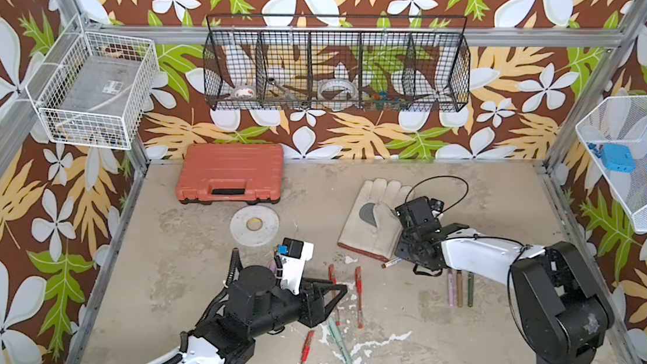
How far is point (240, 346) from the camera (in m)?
0.629
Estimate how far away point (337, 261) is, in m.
1.029
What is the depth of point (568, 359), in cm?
53.3
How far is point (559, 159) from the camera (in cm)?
122.3
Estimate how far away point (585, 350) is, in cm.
55.6
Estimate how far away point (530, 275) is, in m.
0.536
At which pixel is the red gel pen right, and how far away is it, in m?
(358, 284), 0.978 m
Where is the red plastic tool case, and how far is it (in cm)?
(207, 173), 112.9 cm
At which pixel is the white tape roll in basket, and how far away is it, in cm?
(337, 91), 110.0 cm
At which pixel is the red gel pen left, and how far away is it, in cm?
(311, 336), 90.7 cm
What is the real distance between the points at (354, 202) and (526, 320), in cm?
61.3
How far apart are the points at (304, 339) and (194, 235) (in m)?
0.390
